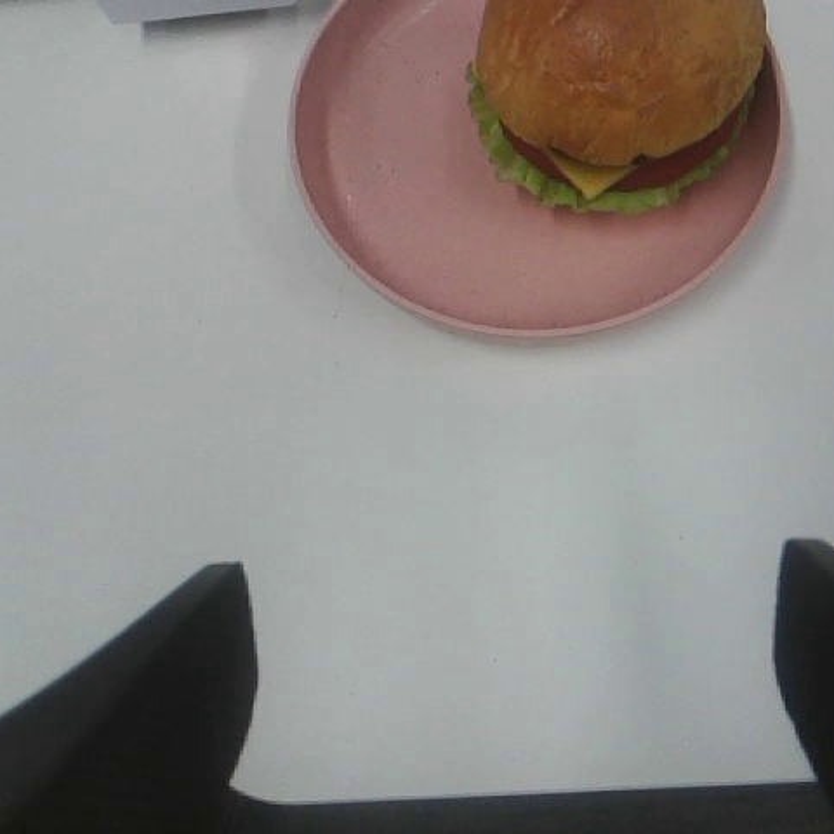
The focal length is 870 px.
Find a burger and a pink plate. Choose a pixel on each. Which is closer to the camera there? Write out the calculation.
Burger: at (608, 103), depth ≈ 29.8 cm
Pink plate: at (407, 198), depth ≈ 37.9 cm
Comparison: 29.8 < 37.9
Answer: burger
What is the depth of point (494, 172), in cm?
38.0
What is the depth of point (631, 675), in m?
0.320
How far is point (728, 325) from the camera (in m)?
0.360
